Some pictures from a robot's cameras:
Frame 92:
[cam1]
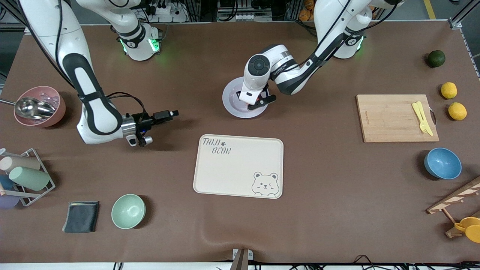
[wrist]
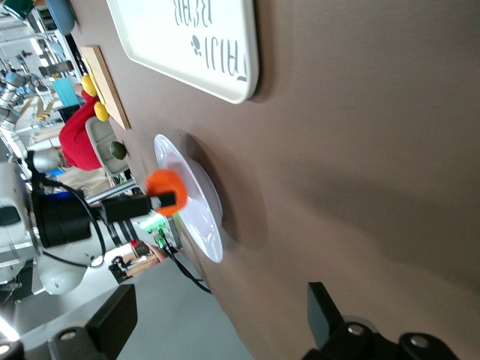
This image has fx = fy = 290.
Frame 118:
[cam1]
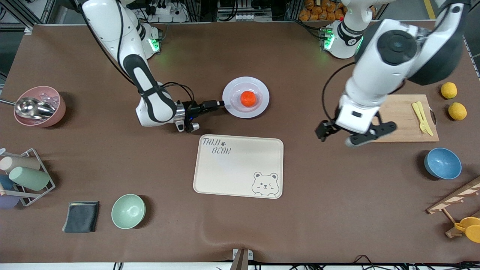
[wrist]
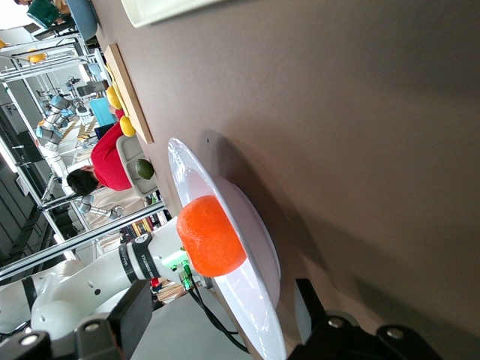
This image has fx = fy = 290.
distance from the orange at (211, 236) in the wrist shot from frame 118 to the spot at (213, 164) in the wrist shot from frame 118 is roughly 90 millimeters
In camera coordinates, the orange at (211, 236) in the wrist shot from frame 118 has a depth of 234 millimeters.
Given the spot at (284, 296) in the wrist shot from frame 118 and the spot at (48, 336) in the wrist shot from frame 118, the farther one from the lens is the spot at (284, 296) in the wrist shot from frame 118.
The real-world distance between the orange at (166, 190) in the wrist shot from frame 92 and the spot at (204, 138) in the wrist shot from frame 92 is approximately 124 millimeters.
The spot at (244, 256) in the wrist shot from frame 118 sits 245 millimeters from the camera.
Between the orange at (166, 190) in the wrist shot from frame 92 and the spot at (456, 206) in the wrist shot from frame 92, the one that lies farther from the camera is the orange at (166, 190) in the wrist shot from frame 92.
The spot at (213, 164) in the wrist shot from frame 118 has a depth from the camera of 299 millimeters.
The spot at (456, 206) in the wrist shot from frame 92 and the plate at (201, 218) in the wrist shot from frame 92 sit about 415 millimeters from each other.
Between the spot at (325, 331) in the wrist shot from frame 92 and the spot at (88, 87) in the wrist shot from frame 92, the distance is 1272 millimeters.
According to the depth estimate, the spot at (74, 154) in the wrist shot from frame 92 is 1979 millimeters from the camera.
